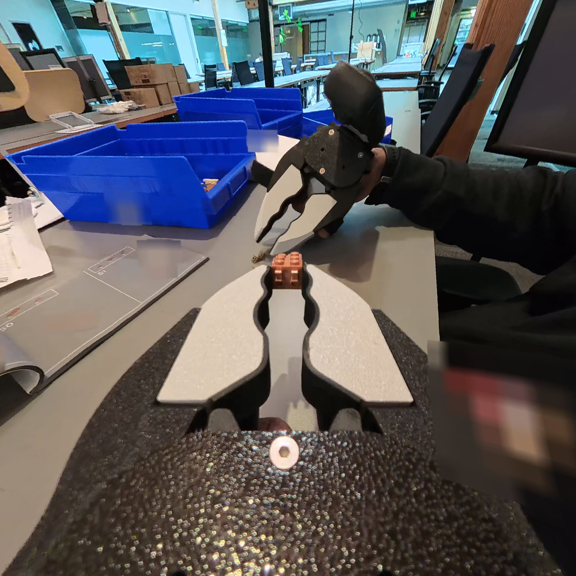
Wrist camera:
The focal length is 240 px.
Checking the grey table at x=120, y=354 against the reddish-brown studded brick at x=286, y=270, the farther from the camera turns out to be the grey table.
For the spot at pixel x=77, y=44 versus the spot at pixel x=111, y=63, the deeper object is the spot at pixel x=77, y=44.
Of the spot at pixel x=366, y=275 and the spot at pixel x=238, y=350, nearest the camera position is the spot at pixel x=238, y=350.
